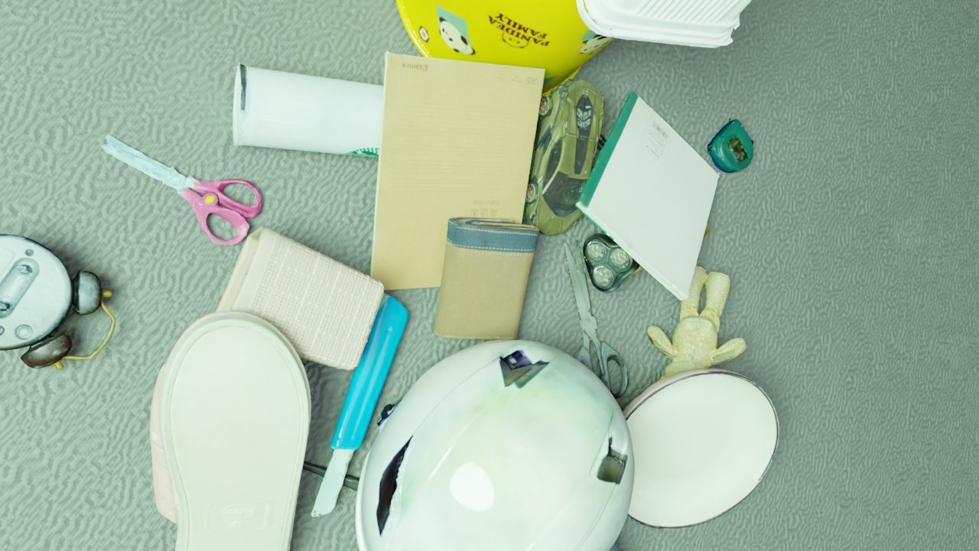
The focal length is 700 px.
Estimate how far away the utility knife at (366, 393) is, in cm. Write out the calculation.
Edge pixels: (396, 299), (314, 517)
Physical span across the line of sight: about 20.8 cm
Span in the image = sqrt((396 - 314)^2 + (517 - 299)^2) = 233 px
Distance = focal length * physical span / span in the image = 700 * 20.8 / 233 = 62.5 cm
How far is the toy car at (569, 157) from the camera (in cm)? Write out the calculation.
Edge pixels: (576, 80), (552, 235)
Physical span across the line of sight: about 15.8 cm
Span in the image = sqrt((576 - 552)^2 + (235 - 80)^2) = 157 px
Distance = focal length * physical span / span in the image = 700 * 15.8 / 157 = 70.4 cm
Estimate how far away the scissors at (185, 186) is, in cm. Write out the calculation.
Edge pixels: (102, 149), (262, 201)
Physical span across the line of sight: about 14.0 cm
Span in the image = sqrt((262 - 102)^2 + (201 - 149)^2) = 168 px
Distance = focal length * physical span / span in the image = 700 * 14.0 / 168 = 58.3 cm
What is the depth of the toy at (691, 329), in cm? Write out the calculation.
Edge pixels: (697, 266), (721, 363)
Physical span across the line of sight: about 11.0 cm
Span in the image = sqrt((721 - 697)^2 + (363 - 266)^2) = 100 px
Distance = focal length * physical span / span in the image = 700 * 11.0 / 100 = 77.0 cm
